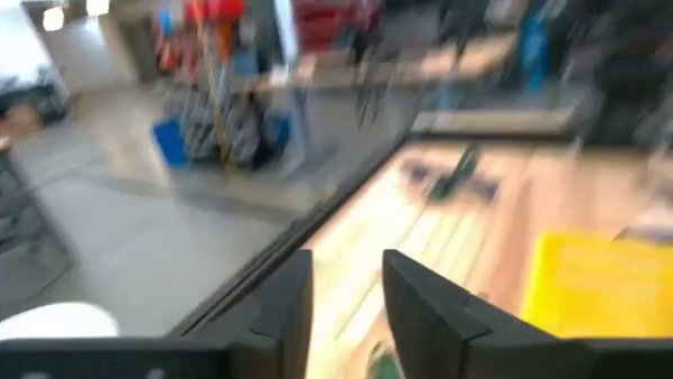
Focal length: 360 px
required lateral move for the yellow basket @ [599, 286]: Right.
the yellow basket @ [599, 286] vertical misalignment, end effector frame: 13.4 centimeters down.
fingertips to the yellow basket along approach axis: 19.9 centimeters.
